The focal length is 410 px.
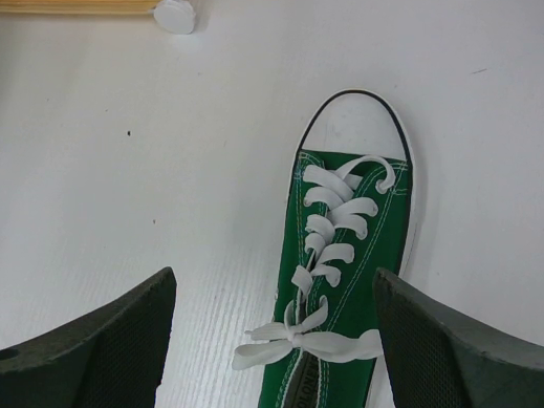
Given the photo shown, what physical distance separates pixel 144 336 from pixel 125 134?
0.951 ft

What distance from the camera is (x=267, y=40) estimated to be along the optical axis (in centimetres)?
36.2

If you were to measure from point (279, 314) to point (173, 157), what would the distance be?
0.569 ft

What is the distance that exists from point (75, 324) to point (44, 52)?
0.41 m

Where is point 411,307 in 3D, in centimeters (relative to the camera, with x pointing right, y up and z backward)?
(3.6, -2.7, -10.4)

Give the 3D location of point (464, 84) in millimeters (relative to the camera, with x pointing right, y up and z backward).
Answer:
(147, 91, -312)

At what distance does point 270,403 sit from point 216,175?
0.590 feet

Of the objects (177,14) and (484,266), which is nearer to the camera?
(484,266)

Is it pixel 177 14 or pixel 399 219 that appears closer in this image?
pixel 399 219

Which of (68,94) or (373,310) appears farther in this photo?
(68,94)

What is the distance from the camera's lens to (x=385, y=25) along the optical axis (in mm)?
341

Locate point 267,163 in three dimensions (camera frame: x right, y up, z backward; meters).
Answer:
(-0.003, 0.032, -0.329)

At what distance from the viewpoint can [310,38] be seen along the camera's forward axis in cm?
35.3

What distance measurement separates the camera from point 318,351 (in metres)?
0.21

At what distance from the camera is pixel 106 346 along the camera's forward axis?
88 millimetres

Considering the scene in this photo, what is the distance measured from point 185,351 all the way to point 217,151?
0.16 meters

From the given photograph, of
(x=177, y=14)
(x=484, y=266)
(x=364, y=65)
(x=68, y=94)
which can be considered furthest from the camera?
(x=68, y=94)

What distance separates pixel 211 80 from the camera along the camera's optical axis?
36.3 cm

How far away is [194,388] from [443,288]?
191mm

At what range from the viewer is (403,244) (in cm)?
26.3

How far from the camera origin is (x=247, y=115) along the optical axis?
34.5 centimetres

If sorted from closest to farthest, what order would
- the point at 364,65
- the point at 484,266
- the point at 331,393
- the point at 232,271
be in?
the point at 331,393 → the point at 484,266 → the point at 232,271 → the point at 364,65

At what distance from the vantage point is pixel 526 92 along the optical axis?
0.30 meters
